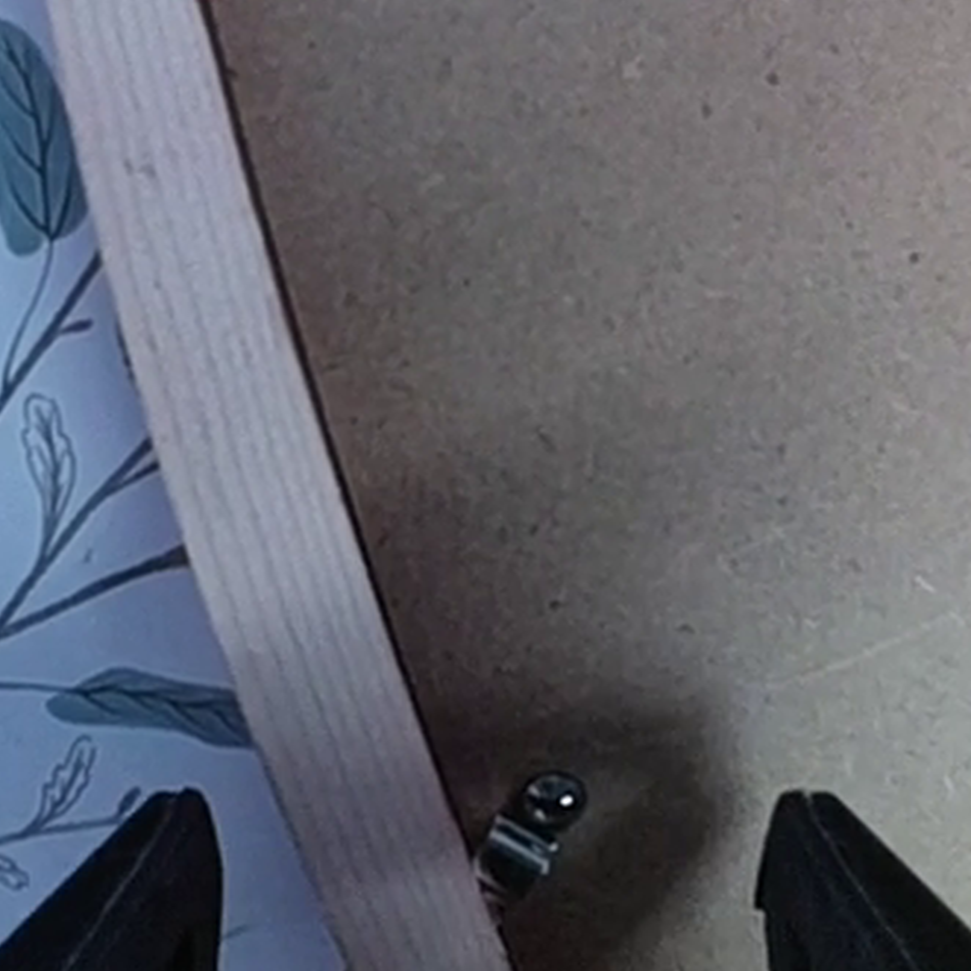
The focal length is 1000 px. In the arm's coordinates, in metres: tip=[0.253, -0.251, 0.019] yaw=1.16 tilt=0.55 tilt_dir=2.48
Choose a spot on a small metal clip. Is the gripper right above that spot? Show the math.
Small metal clip: pixel (514, 855)
Going straight down, the gripper lands at: (487, 831)
Offset right in the image ≈ 0.003 m
Offset up in the image ≈ -0.003 m
Image right, in the arm's axes = (cos(yaw), sin(yaw)) = (cos(1.16), sin(1.16)) = (0.399, 0.917)
Image up, in the arm's axes = (-sin(yaw), cos(yaw)) = (-0.917, 0.399)
Move = offset right · image right + offset up · image up = 0.003 · (0.399, 0.917) + (-0.003) · (-0.917, 0.399) = (0.004, 0.002) m
New position = tip + move = (0.253, -0.251) + (0.004, 0.002) = (0.257, -0.249) m
Distance to move = √(0.004² + 0.002²) = 0.004 m
Lined up (within 0.02 m)? 0.004 < 0.02, so yes
